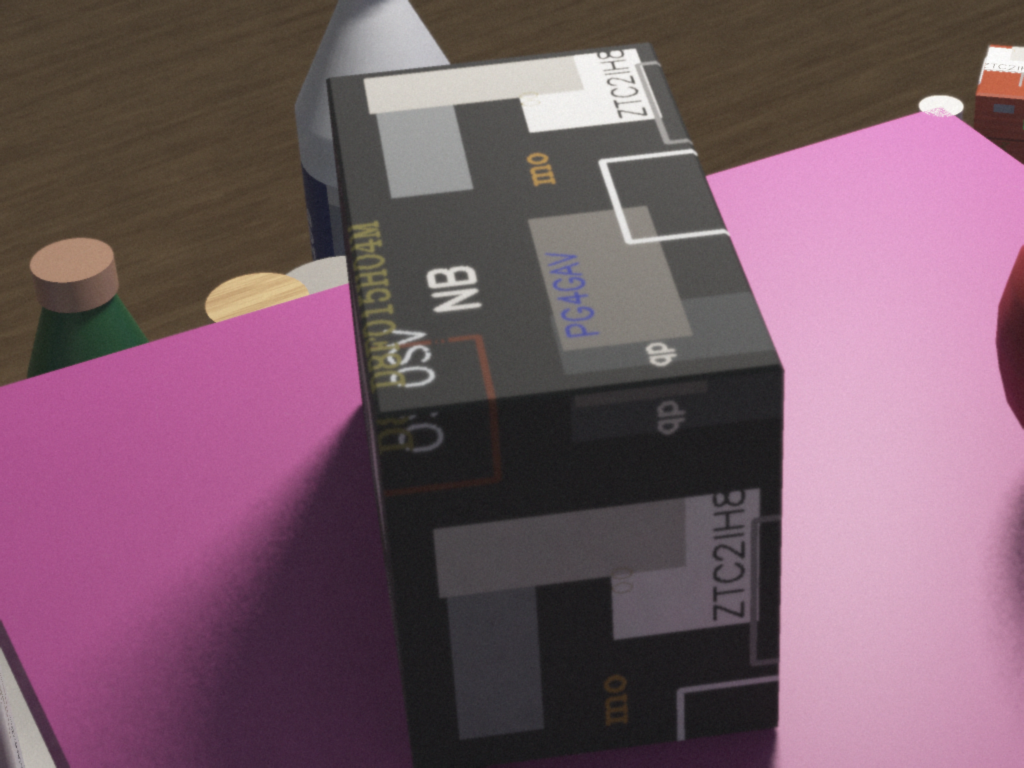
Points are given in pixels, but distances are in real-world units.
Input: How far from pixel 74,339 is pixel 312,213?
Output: approximately 13.6 cm
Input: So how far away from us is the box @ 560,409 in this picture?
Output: approximately 35.8 cm
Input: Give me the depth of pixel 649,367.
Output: approximately 36.1 cm
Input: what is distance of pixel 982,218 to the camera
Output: approximately 53.7 cm
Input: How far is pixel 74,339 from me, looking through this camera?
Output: approximately 84.4 cm
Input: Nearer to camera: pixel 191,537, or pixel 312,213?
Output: pixel 191,537
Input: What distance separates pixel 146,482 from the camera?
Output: approximately 47.2 cm
